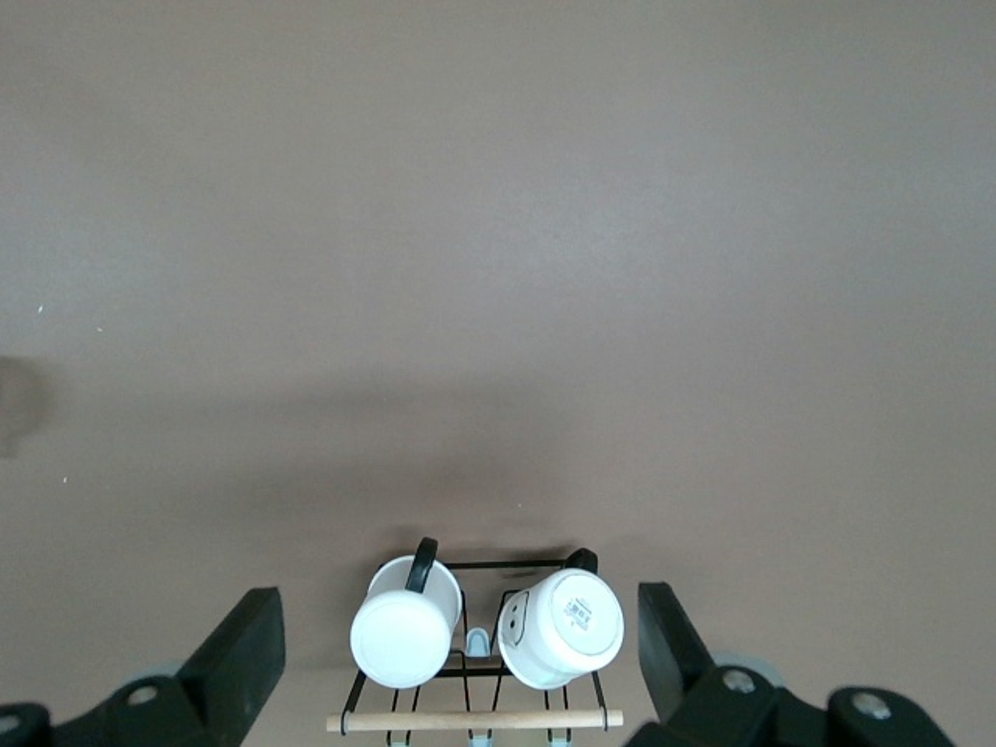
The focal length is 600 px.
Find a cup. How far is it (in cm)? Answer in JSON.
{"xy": [406, 618], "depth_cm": 51.5}
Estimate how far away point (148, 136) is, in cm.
60.1
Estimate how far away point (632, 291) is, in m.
0.624
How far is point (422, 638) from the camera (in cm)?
51.6
